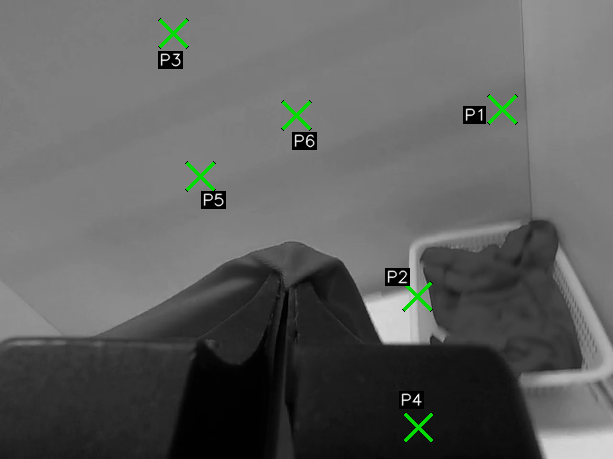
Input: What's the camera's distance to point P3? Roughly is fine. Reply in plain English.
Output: Its depth is about 23 in.
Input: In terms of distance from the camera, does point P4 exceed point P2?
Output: no
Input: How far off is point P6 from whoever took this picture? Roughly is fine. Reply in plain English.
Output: Somewhere near 26 in.
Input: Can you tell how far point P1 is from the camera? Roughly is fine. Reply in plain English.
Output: Estimated at 25 in.
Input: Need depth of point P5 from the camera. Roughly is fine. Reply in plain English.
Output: It's about 29 in away.
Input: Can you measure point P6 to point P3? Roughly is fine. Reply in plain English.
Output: They're about 9 in apart.
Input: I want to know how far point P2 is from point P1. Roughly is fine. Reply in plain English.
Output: approx 14 in
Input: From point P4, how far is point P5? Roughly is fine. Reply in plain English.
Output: The distance is about 29 in.
